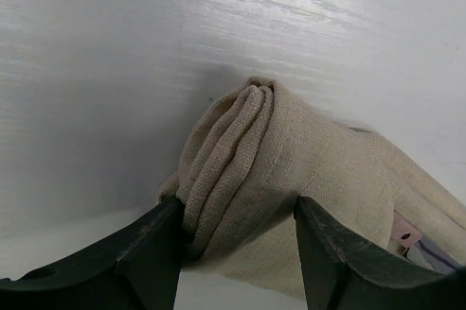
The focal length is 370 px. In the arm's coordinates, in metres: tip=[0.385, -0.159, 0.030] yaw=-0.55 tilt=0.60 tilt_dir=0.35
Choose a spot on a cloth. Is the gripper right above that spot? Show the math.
Cloth: at (259, 149)
Going straight down, the gripper lands at: (241, 202)
Error right in the image ≈ 0.003 m
Error up in the image ≈ 0.028 m
Image right, in the arm's axes = (cos(yaw), sin(yaw)) = (cos(-0.55), sin(-0.55)) = (0.853, -0.523)
Image up, in the arm's axes = (-sin(yaw), cos(yaw)) = (0.523, 0.853)
Move = error right * image right + error up * image up = 0.003 * (0.853, -0.523) + 0.028 * (0.523, 0.853) = (0.017, 0.022) m
Target = tip + move = (0.385, -0.159) + (0.017, 0.022) = (0.402, -0.137) m
Length of the move = sqrt(0.017^2 + 0.022^2) = 0.028 m
Lined up (within 0.02 m)? 0.028 >= 0.02, so no
